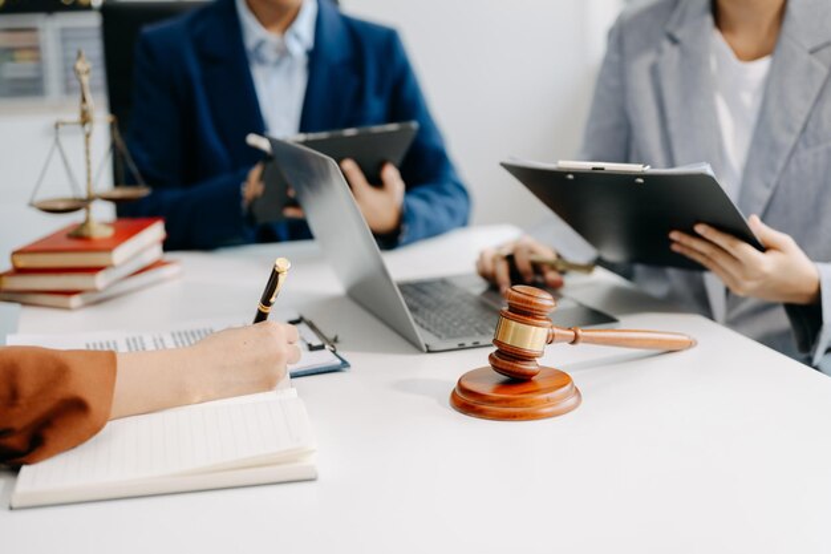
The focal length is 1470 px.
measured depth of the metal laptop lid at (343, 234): 1.42 m
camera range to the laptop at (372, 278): 1.38 m
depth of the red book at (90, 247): 1.55 m
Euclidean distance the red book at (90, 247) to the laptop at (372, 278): 0.35 m
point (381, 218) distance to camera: 1.75 m
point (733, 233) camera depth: 1.35 m
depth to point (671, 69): 1.70 m
